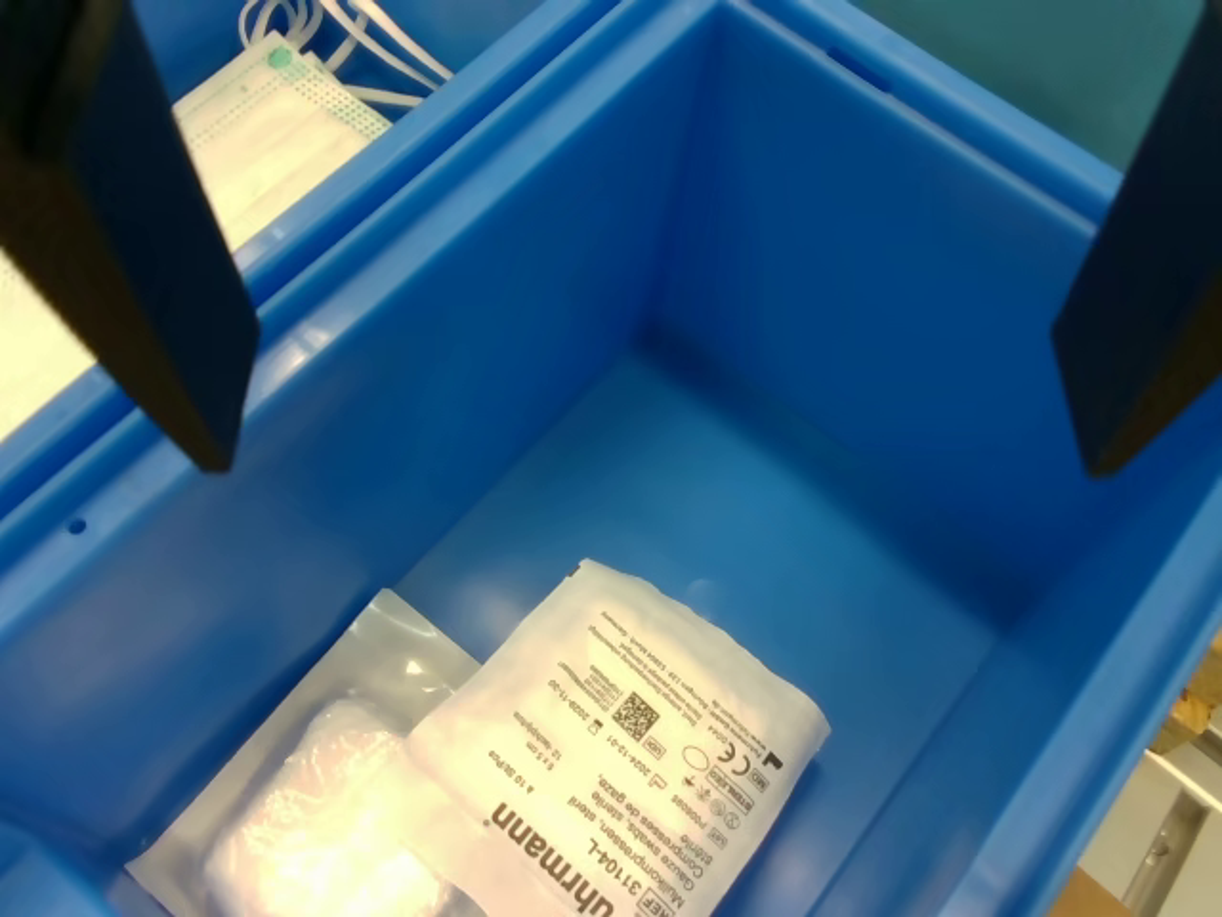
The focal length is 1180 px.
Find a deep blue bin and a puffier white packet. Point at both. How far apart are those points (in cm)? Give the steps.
Deep blue bin: pixel (701, 323), depth ≈ 33.8 cm
Puffier white packet: pixel (621, 755), depth ≈ 26.8 cm
Gap in the image plane ≈ 10.9 cm
Depth gap = 33.8 − 26.8 = 7.0 cm
Total distance = √(gap in the image plane² + depth gap²) = √(10.9² + 7.0²) = 13.0 cm
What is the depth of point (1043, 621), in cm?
27.5
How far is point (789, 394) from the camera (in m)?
0.33
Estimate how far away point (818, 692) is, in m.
0.31
